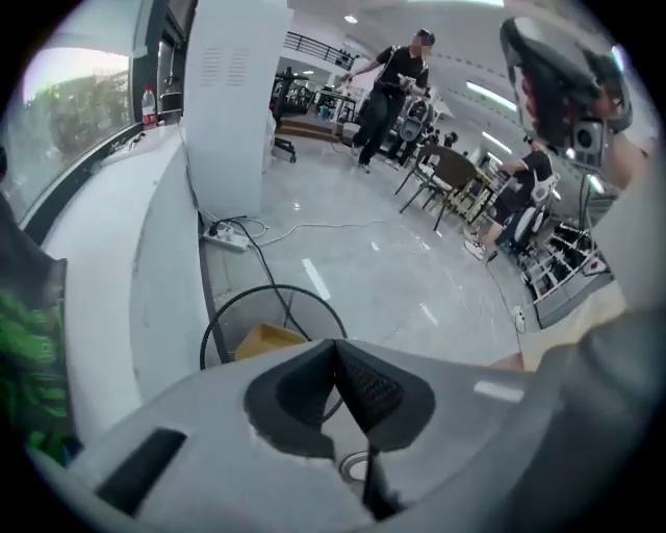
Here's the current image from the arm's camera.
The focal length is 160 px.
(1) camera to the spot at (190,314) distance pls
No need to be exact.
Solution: 0.28 meters
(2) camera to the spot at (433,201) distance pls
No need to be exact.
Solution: 2.06 meters
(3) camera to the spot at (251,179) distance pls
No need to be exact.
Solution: 0.59 meters
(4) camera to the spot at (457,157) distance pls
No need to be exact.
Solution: 0.87 meters
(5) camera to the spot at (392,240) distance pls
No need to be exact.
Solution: 1.02 meters
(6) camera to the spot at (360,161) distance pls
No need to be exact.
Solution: 2.02 meters
